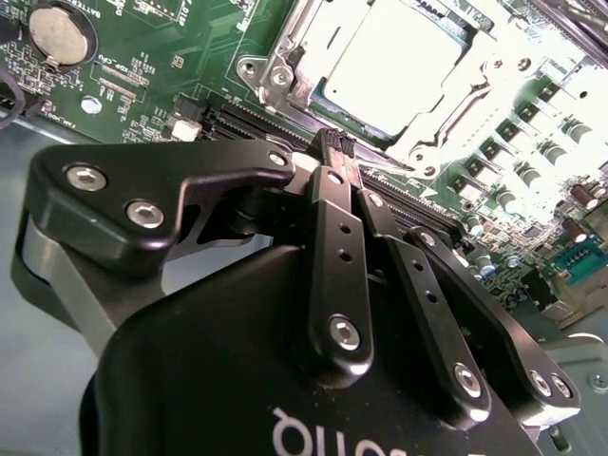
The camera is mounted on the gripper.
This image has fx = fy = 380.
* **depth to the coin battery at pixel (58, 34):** 13.7 centimeters
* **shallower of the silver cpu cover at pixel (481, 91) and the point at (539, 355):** the point at (539, 355)
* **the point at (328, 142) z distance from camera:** 15.2 centimeters
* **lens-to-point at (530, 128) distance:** 16.2 centimeters
